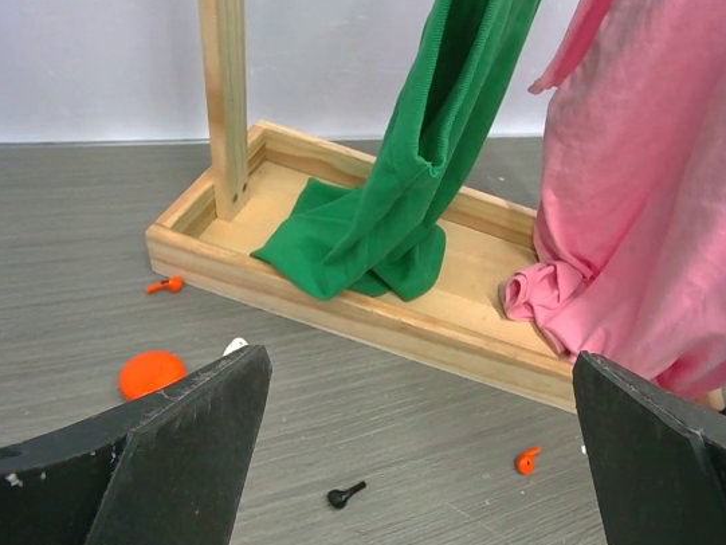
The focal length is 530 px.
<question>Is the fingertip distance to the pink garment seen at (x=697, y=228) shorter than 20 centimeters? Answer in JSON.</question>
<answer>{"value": false}</answer>
